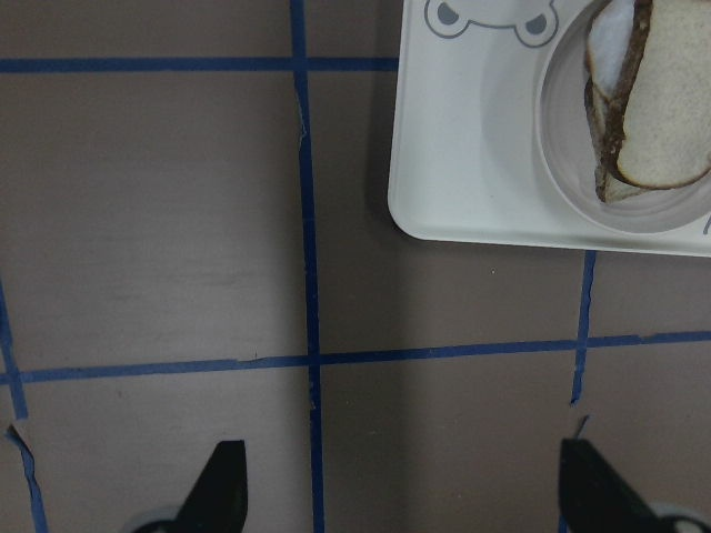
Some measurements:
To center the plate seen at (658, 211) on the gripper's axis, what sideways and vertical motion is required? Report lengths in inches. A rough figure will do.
right: 10 inches and up: 3 inches
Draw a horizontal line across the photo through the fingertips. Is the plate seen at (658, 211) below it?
no
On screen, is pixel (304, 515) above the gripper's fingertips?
no
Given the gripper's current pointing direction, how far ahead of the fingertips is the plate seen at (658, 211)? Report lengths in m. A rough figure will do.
0.30 meters
